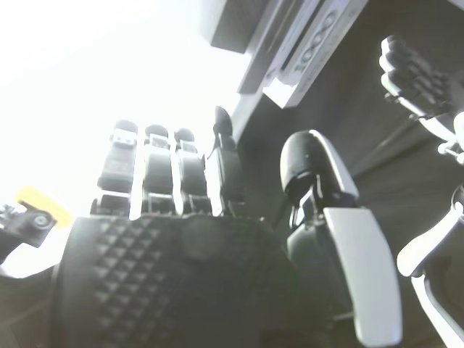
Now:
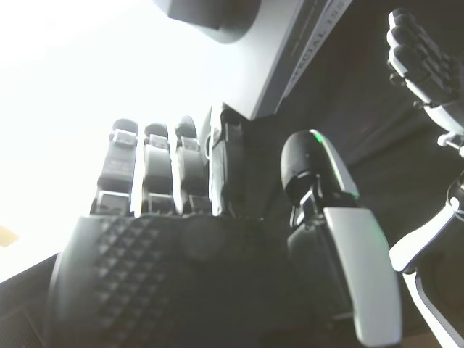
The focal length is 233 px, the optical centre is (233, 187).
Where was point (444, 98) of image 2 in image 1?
[437, 110]
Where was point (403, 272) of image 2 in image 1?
[411, 276]
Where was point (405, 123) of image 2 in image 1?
[412, 133]
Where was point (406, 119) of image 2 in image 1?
[413, 129]
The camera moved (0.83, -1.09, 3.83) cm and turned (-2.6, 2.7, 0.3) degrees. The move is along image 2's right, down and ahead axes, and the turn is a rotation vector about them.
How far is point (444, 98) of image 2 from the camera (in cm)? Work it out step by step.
Match in image 1: (437, 110)
Lens distortion: too large to triangulate
Estimated depth ≈ 24.5 cm
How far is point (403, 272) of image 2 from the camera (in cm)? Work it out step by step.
Match in image 1: (411, 276)
Lens distortion: too large to triangulate
Estimated depth ≈ 44.7 cm
